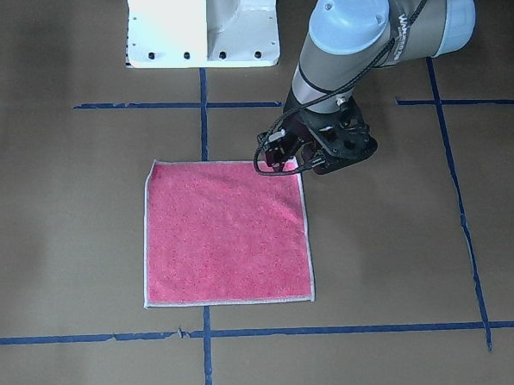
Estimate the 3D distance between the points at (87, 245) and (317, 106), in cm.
39.5
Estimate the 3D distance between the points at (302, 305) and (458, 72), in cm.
53.5
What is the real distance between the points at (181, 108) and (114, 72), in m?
0.140
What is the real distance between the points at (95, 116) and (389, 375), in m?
0.615
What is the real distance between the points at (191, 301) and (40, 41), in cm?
55.3
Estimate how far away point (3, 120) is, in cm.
96.6
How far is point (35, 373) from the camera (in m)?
0.804
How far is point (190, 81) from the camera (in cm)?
101.3
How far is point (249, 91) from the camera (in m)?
1.013
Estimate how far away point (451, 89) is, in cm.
103.4
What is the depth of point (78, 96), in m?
0.991
